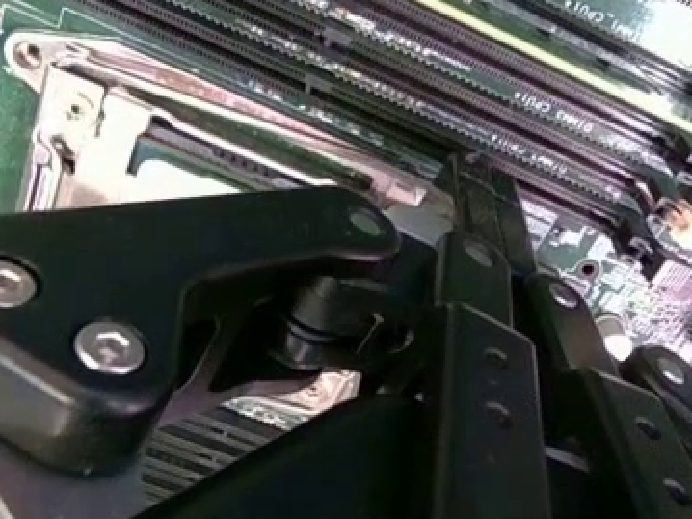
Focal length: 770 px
The actual distance between pixel [212, 151] and pixel [527, 6] is close to 7cm.
The distance separating pixel [687, 72] and pixel [371, 68] is roughly 6cm.
The nearer to the camera, of pixel [212, 151] and pixel [18, 508], is pixel [18, 508].
Pixel [527, 6] is at a depth of 14cm.
Comparing pixel [371, 68] with pixel [195, 269], the nearer to the camera is pixel [195, 269].
The camera depth at pixel [527, 151] is 15cm.
